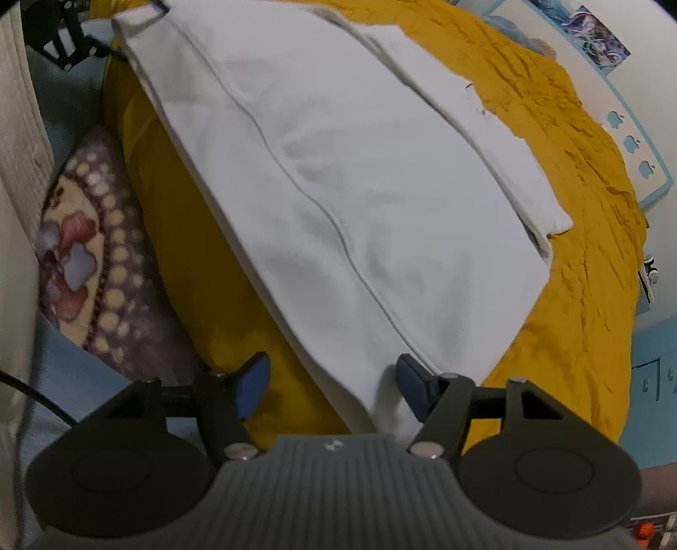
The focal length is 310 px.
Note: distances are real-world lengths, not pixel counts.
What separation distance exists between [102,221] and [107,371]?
0.494ft

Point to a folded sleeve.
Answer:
(486, 140)

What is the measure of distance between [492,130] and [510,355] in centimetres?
44.7

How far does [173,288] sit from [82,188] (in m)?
0.170

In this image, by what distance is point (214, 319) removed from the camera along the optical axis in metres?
0.187

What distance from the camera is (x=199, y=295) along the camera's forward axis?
191 millimetres

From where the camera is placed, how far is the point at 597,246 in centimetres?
55.0

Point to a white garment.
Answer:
(360, 178)

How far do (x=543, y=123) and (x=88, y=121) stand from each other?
3.966 ft

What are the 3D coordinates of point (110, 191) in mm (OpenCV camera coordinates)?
(-221, -94, 244)

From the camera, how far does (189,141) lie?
0.543 feet

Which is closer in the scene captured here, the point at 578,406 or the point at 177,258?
the point at 177,258

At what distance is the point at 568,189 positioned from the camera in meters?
0.588

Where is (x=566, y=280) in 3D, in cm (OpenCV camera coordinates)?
(34.4, -0.9, 37.4)

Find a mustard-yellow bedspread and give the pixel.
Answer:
(571,211)

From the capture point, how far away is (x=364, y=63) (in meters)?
0.311

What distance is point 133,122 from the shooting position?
20.9 cm

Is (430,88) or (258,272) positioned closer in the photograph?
(258,272)

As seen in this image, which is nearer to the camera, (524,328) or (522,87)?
(524,328)

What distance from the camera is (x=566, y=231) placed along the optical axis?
0.451 meters
